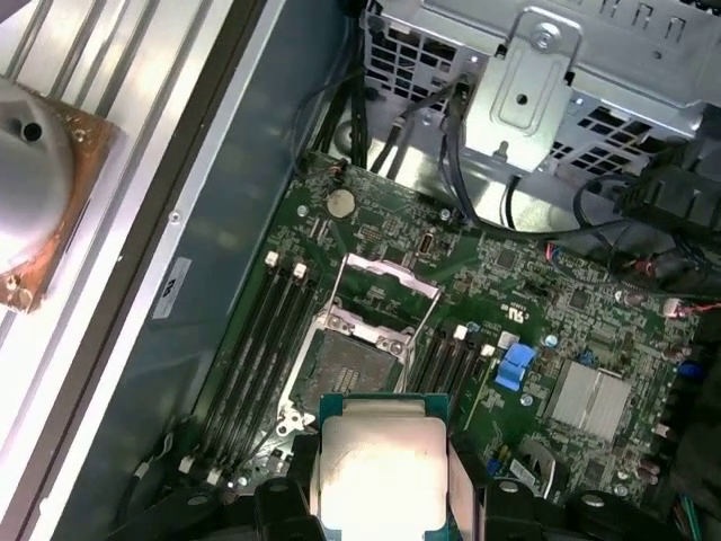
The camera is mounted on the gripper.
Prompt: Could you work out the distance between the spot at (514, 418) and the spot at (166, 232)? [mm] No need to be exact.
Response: 256

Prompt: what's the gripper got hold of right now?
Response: a cpu with a metal top

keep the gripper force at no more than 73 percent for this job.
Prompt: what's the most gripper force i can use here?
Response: 73 percent

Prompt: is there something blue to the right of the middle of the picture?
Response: yes, there's a bright blue piece on the board there.

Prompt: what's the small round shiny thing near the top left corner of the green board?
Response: a coin cell battery

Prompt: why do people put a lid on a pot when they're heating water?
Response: it keeps the heat in so the water boils faster.

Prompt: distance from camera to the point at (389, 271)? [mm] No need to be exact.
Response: 263

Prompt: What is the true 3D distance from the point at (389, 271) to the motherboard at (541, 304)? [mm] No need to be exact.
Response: 123

